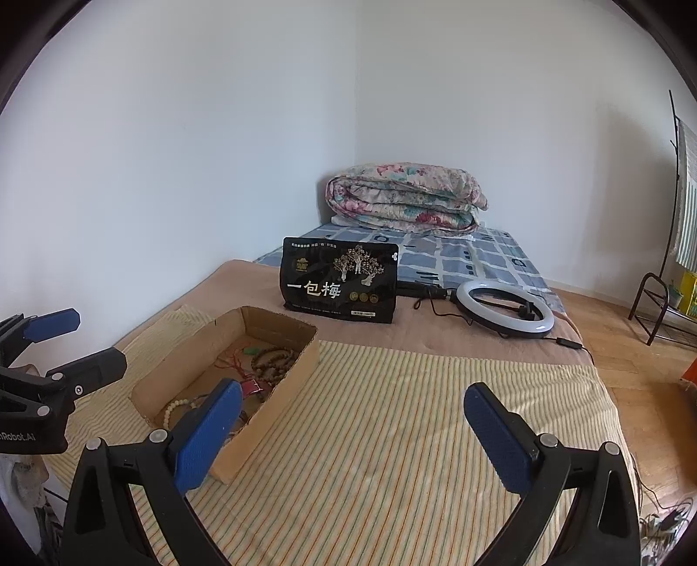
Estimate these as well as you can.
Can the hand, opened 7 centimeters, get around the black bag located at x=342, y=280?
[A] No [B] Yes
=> A
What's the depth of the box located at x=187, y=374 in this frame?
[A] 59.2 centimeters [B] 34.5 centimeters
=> B
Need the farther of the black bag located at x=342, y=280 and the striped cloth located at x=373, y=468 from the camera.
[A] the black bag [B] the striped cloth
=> A
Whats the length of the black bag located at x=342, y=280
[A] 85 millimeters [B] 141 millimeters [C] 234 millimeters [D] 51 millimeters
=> C
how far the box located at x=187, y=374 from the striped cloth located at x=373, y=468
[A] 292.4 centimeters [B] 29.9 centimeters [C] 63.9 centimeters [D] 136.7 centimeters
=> B
